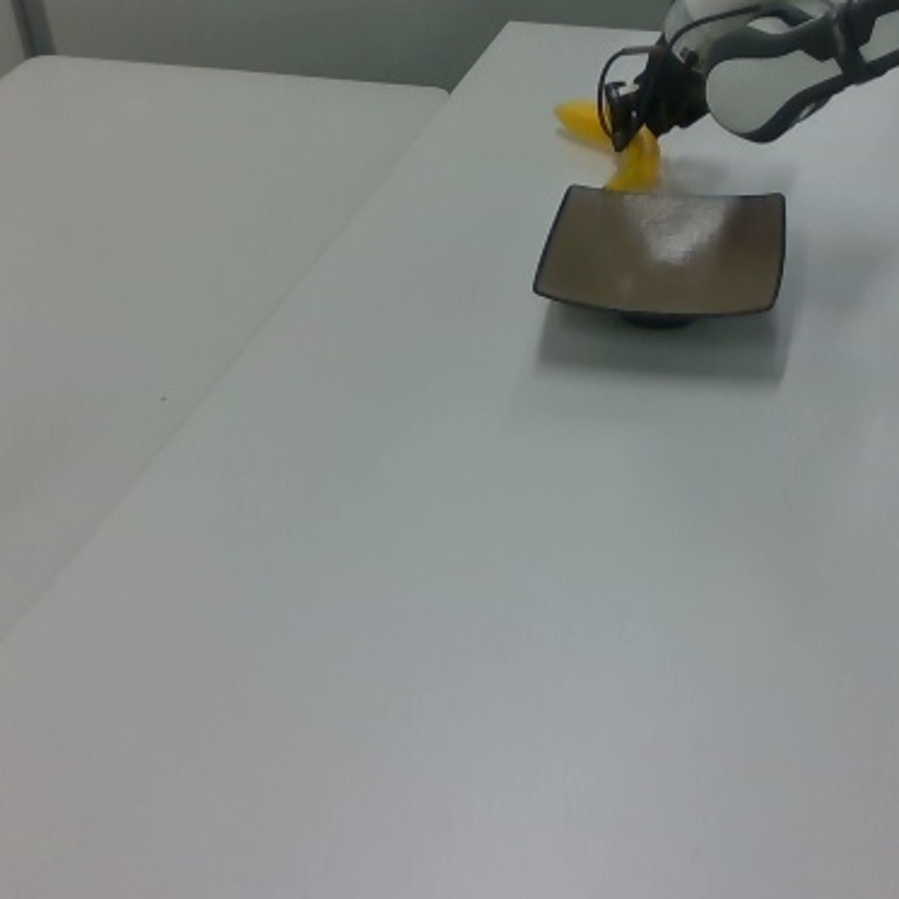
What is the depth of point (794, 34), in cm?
121.1
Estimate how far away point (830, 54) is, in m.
1.19
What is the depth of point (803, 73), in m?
1.22
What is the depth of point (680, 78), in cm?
143.3
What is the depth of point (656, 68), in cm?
144.9
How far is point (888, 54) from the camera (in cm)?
116.0
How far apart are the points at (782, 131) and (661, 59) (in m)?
0.21
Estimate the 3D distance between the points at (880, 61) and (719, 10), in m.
0.21
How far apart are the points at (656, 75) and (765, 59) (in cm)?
22.9
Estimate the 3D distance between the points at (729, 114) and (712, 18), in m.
0.13
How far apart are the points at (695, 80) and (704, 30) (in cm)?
7.1
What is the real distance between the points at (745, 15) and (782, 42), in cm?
12.0
